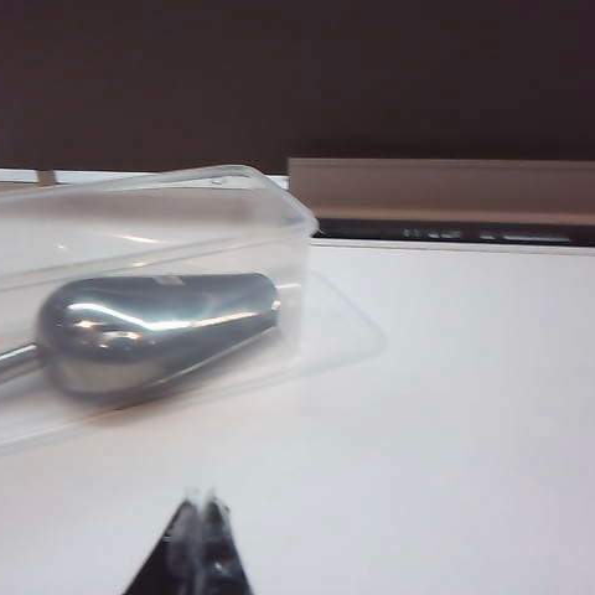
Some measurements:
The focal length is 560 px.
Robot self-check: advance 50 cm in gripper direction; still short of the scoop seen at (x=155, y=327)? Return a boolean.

false

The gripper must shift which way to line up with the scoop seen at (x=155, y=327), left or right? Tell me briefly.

I'd say left.

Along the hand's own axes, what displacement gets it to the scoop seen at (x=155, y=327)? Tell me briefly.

It's 5.5 cm left, 12.1 cm down and 22.8 cm forward.

